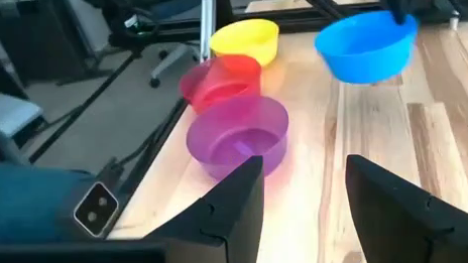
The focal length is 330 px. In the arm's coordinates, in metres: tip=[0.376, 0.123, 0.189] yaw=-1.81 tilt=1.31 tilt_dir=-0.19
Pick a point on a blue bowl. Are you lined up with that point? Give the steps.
Blue bowl: pixel (369, 63)
Going straight down, the gripper lands: below the image
Error right in the image: about 0.070 m
Error up in the image: about 0.235 m
Image right, in the arm's axes = (cos(yaw), sin(yaw)) = (cos(-1.81), sin(-1.81)) = (-0.237, -0.972)
Image up, in the arm's axes = (-sin(yaw), cos(yaw)) = (0.972, -0.237)
Move = error right * image right + error up * image up = 0.070 * (-0.237, -0.972) + 0.235 * (0.972, -0.237) = (0.212, -0.124) m
Goal = tip + move = (0.376, 0.123) + (0.212, -0.124) = (0.588, -0.001) m
Distance to move = sqrt(0.212^2 + (-0.124)^2) = 0.246 m
Lined up (within 0.02 m)? 0.246 >= 0.02, so no
